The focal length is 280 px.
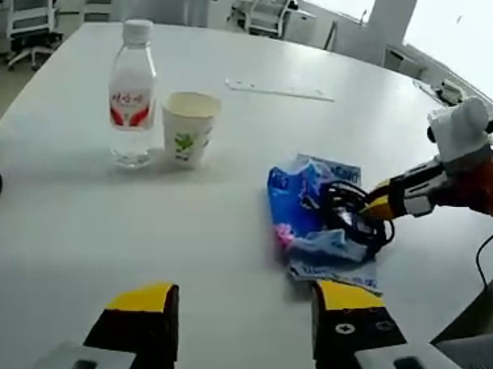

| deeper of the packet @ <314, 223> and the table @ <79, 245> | packet |
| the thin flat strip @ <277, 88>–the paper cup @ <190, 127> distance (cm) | 39 |
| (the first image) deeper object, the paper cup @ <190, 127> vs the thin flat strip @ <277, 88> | thin flat strip |
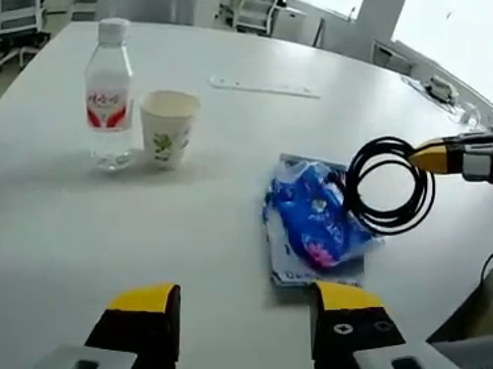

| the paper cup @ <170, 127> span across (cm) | 6 |
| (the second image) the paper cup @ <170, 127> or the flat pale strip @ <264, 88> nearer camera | paper cup |
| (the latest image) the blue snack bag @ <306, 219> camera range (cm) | 30 |
